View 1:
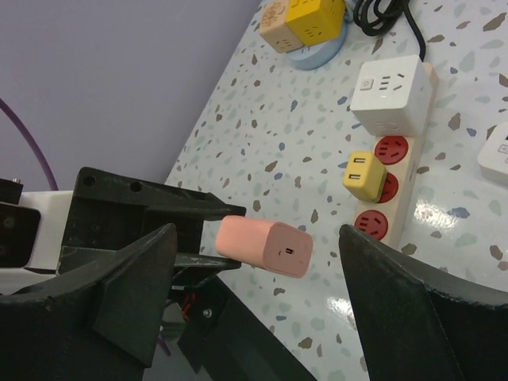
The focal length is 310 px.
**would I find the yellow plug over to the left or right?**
Right

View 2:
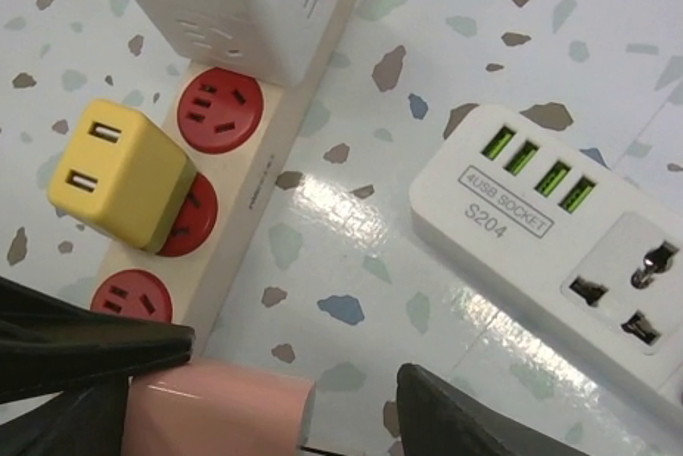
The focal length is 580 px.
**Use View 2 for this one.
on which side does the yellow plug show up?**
Left

